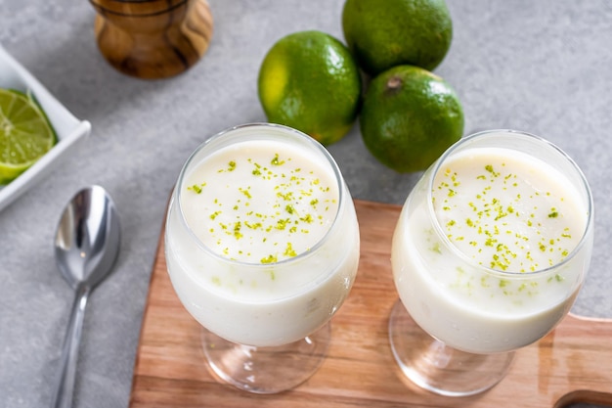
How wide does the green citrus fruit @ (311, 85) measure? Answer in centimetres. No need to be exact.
5
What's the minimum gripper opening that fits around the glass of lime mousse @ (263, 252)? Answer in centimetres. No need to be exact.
8
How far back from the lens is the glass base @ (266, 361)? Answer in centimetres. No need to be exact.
57
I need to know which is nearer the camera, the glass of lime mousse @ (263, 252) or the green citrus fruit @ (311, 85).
glass of lime mousse
